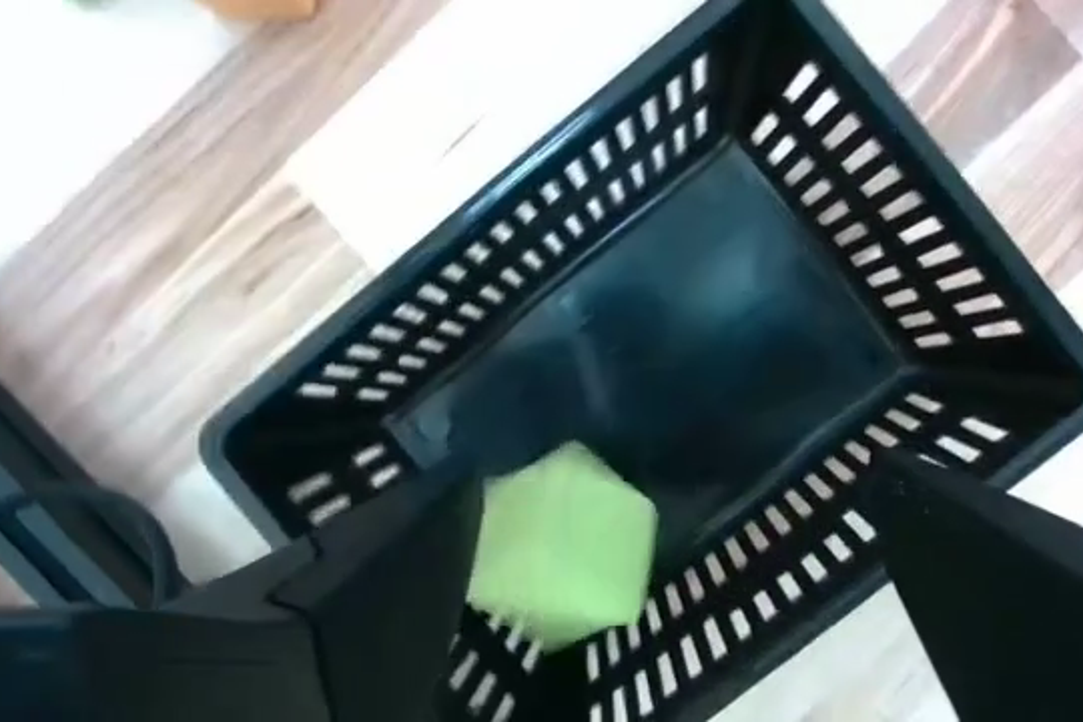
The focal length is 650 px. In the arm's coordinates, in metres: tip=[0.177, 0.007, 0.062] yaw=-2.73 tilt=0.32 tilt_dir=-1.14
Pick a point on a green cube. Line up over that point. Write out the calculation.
Green cube: pixel (564, 542)
Going straight down, the gripper lands at: (652, 429)
Offset right in the picture ≈ -0.021 m
Offset up in the picture ≈ -0.019 m
Picture right, in the arm's axes = (cos(yaw), sin(yaw)) = (cos(-2.73), sin(-2.73)) = (-0.916, -0.400)
Picture up, in the arm's axes = (-sin(yaw), cos(yaw)) = (0.400, -0.916)
Move = offset right × picture right + offset up × picture up = -0.021 × (-0.916, -0.400) + (-0.019) × (0.400, -0.916) = (0.012, 0.026) m
New position = tip + move = (0.177, 0.007) + (0.012, 0.026) = (0.189, 0.033) m
Length of the move = √(0.012² + 0.026²) = 0.029 m
Lined up before the move (within 0.02 m)? 0.029 ≥ 0.02, so no
